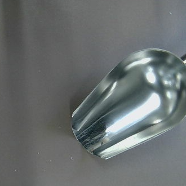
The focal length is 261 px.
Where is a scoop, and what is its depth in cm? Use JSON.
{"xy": [134, 104], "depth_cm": 31.0}
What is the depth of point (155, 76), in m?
0.31
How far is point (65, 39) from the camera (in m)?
0.34
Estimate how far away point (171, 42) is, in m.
0.33
